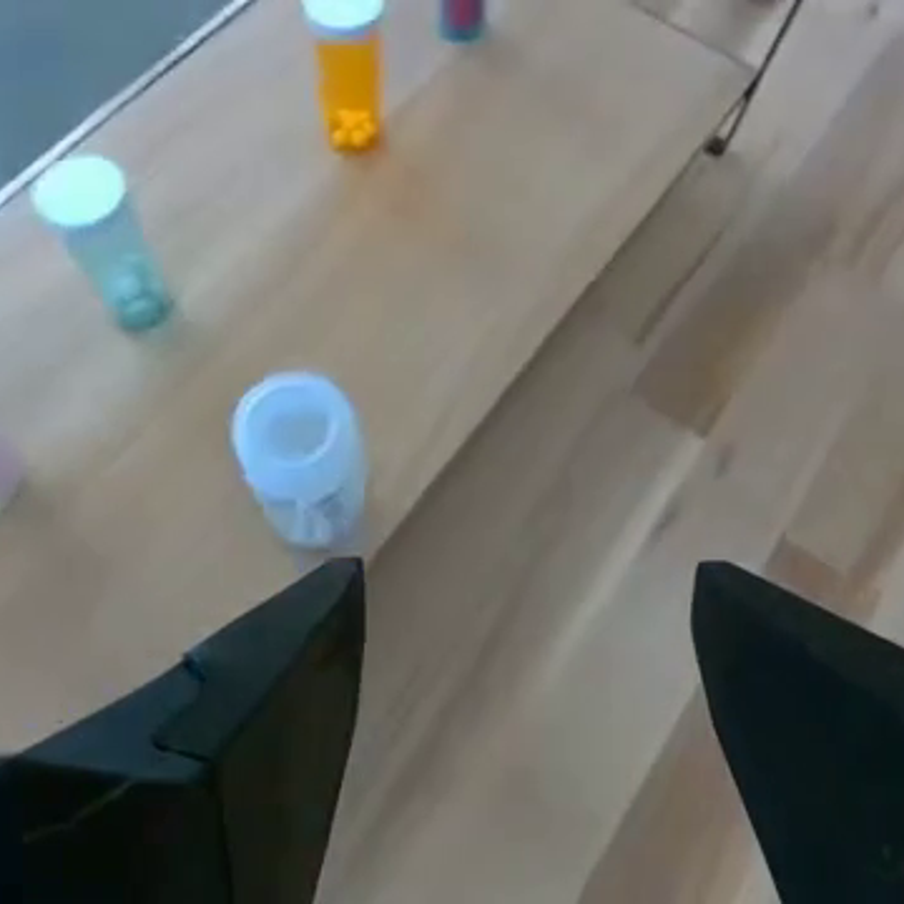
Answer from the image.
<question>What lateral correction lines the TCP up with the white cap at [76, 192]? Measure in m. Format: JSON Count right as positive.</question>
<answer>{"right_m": -0.124}</answer>
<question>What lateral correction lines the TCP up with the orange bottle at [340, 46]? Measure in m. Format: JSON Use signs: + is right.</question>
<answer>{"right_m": -0.056}</answer>
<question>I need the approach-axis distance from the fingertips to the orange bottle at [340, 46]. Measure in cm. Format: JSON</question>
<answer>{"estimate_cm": 21.6}</answer>
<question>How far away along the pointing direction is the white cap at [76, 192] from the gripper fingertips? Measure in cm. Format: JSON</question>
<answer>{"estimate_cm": 14.8}</answer>
